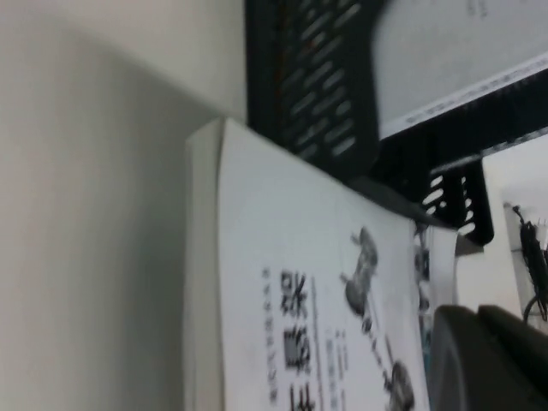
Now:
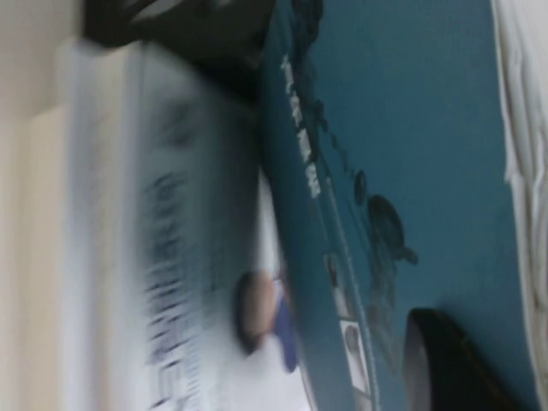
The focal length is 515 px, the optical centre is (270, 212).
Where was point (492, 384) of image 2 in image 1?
on the gripper
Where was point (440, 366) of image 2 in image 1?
on the gripper
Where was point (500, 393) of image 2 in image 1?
on the gripper
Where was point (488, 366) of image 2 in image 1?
on the gripper
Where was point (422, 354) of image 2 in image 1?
on the gripper
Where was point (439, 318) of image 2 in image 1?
on the gripper
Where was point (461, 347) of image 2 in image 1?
on the gripper
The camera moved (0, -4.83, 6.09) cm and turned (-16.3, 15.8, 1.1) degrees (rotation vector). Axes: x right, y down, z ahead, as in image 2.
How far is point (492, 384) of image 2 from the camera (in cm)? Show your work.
Match in image 1: it moves with the camera, so can't triangulate
Depth by eye ≈ 7.7 cm
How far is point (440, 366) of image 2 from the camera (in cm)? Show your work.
Match in image 1: it moves with the camera, so can't triangulate
Depth by eye ≈ 8.3 cm
